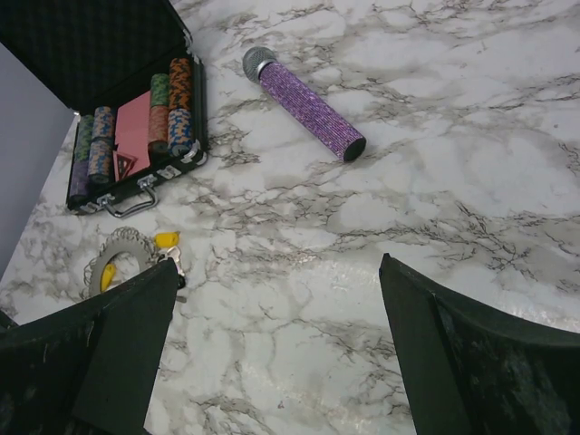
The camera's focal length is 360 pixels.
the spot at <525, 147> distance from viewpoint ... 0.34 meters.
the spot at <482, 330> distance from viewpoint ... 0.07 meters.
the spot at <181, 45> distance from viewpoint ... 0.59 meters.
the spot at <155, 272> distance from viewpoint ... 0.13 meters.
the spot at <349, 130> distance from viewpoint ... 0.40 meters.
